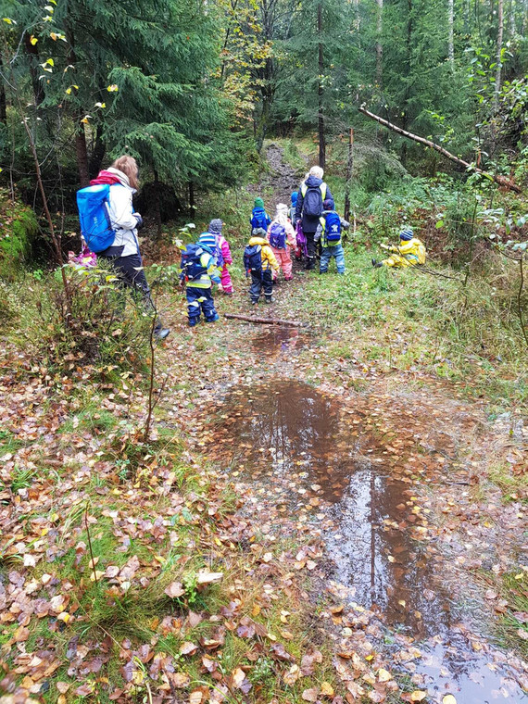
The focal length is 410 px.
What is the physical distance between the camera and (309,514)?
3.97m

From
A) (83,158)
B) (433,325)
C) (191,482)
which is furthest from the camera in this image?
(83,158)

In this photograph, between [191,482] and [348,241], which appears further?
[348,241]

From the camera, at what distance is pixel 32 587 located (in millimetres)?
2668

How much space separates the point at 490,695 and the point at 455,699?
0.75 feet

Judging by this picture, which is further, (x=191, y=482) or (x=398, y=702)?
(x=191, y=482)

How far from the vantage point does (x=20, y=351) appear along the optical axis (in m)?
5.50

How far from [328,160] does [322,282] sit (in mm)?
12709

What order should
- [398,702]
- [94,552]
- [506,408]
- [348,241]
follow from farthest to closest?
[348,241] → [506,408] → [94,552] → [398,702]

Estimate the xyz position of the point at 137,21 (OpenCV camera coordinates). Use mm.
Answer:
(-2632, -6875, 8531)

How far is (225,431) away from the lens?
5.29 m

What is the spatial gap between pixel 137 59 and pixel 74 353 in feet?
26.8

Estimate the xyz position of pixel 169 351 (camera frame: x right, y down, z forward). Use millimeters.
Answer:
(-1654, -8, 7211)

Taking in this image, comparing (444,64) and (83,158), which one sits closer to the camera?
(83,158)

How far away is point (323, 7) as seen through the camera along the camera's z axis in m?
15.2

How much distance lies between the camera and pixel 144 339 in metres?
6.03

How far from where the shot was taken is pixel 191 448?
4859mm

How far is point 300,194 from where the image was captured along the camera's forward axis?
38.0 feet

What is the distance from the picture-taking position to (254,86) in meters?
23.5

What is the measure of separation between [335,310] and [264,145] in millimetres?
19298

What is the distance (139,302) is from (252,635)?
195 inches

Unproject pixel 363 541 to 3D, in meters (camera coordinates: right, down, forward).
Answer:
(0.89, 1.69, 3.66)

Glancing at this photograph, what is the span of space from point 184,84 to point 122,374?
25.2 feet
